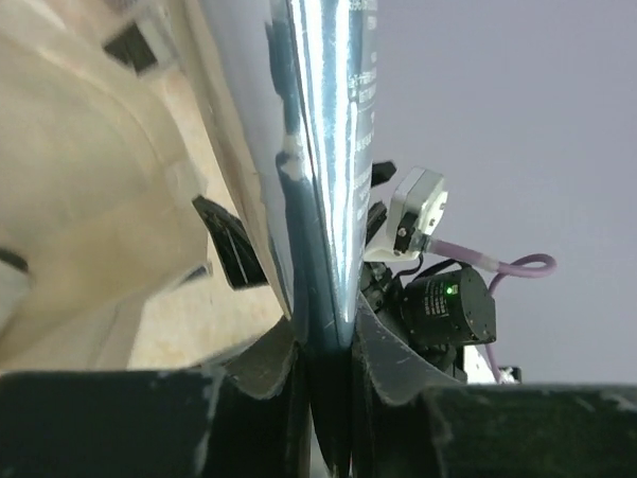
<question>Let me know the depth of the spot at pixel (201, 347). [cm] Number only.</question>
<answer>64.2</answer>
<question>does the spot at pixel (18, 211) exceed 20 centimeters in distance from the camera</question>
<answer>Yes</answer>
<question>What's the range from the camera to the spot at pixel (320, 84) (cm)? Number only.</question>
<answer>7.4</answer>
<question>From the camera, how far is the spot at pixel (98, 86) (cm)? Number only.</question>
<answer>32.3</answer>
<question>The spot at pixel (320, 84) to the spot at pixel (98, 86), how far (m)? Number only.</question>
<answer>0.315</answer>
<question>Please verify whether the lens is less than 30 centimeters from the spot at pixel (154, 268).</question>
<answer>No</answer>
